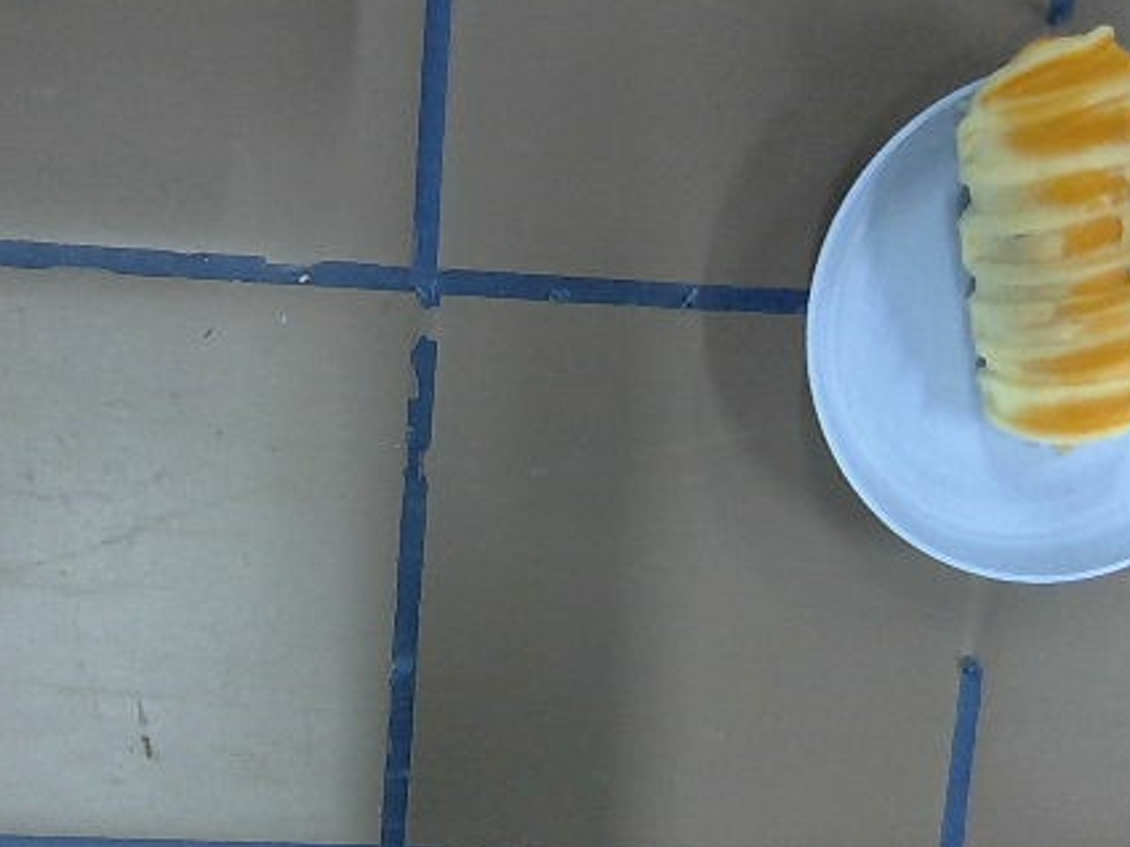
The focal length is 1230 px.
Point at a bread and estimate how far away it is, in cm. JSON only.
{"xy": [1059, 230], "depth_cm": 43.9}
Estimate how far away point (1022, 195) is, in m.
0.44
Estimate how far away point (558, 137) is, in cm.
47.6
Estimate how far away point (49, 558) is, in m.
0.49
